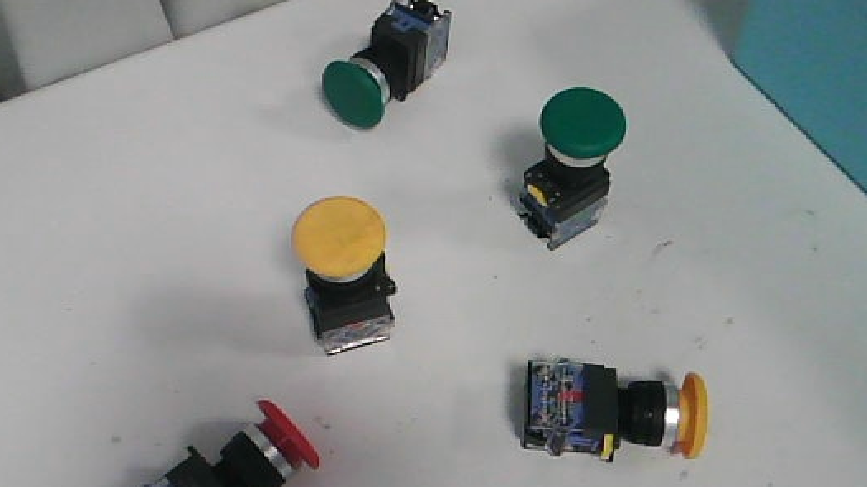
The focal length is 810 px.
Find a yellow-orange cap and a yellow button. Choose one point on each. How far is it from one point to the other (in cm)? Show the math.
Yellow-orange cap: at (694, 405), depth ≈ 34.4 cm
Yellow button: at (337, 235), depth ≈ 32.3 cm
Offset across the image ≈ 16.4 cm
Depth offset = 34.4 − 32.3 = 2.1 cm
Distance = √(offset across the image² + depth offset²) = √(16.4² + 2.1²) = 16.5 cm
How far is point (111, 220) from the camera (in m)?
0.406
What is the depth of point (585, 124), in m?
0.356
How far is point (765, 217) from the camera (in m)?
0.426
